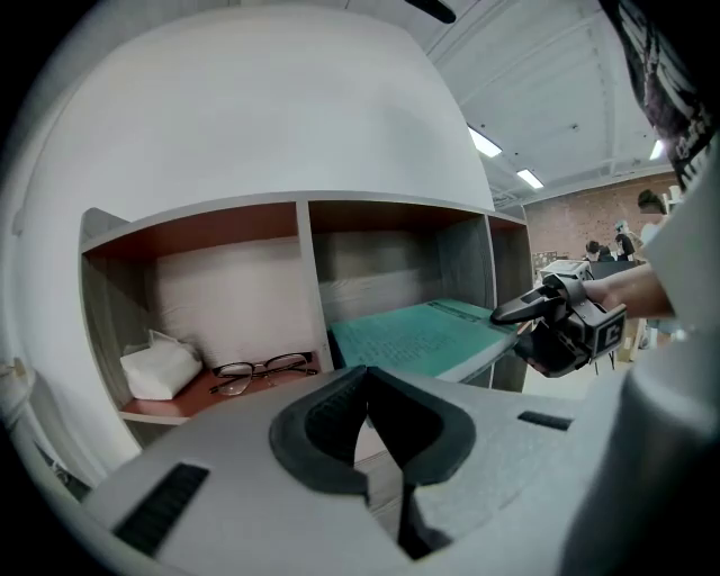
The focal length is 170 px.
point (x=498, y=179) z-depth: 268.5 centimetres
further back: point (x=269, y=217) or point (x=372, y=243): point (x=372, y=243)
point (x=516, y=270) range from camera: 39.3 centimetres
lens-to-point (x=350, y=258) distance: 30.1 centimetres
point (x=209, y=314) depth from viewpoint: 21.3 centimetres
